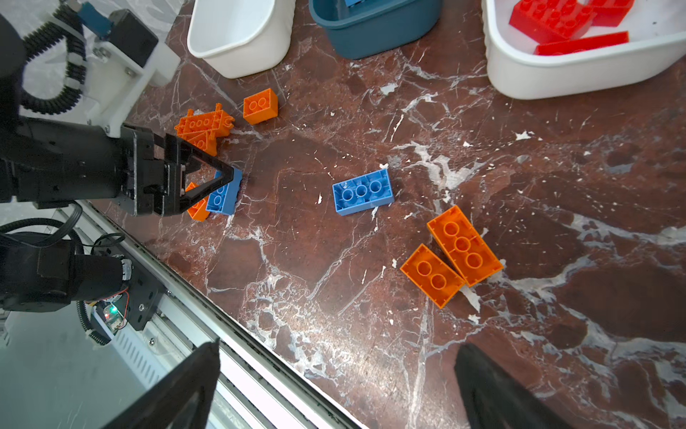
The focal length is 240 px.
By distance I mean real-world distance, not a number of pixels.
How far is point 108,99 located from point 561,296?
1.369ft

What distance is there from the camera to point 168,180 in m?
0.212

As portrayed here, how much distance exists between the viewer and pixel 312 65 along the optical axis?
1.189 feet

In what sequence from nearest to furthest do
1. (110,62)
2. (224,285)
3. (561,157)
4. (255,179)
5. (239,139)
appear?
(110,62), (561,157), (224,285), (255,179), (239,139)

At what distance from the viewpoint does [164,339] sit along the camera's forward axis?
1.135 feet

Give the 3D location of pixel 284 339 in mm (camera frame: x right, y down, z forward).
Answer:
(-58, 136, 285)

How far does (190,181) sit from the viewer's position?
40.4 centimetres

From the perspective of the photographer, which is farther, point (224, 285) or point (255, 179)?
point (255, 179)

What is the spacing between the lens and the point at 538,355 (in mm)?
202

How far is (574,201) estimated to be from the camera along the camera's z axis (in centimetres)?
21.6

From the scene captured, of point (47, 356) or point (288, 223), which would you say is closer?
point (288, 223)

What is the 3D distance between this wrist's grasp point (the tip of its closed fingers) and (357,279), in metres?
0.179

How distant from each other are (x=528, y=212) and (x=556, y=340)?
10.3 centimetres

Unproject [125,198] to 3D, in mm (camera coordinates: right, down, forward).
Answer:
(-179, -14, 208)

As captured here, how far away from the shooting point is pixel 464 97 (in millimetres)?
271

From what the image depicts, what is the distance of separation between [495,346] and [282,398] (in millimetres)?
227

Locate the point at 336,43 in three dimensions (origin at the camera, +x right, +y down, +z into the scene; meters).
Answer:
(0.004, -0.207, 0.308)

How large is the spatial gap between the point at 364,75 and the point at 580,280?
0.306 meters

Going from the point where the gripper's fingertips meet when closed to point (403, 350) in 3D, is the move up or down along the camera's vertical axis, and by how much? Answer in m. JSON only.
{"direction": "down", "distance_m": 0.073}

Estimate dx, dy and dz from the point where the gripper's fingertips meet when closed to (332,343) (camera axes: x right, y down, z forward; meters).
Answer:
(0.000, 0.079, 0.170)

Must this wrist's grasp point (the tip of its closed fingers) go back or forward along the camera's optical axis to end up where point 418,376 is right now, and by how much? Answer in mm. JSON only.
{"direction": "forward", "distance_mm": 135}

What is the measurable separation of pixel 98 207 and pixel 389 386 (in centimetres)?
62.1

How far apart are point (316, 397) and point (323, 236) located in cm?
16.8

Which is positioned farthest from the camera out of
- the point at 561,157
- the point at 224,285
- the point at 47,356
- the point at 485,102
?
the point at 47,356

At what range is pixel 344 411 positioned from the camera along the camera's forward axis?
24.6cm

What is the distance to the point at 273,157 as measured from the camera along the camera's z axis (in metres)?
0.352

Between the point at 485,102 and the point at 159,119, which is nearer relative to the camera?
the point at 485,102
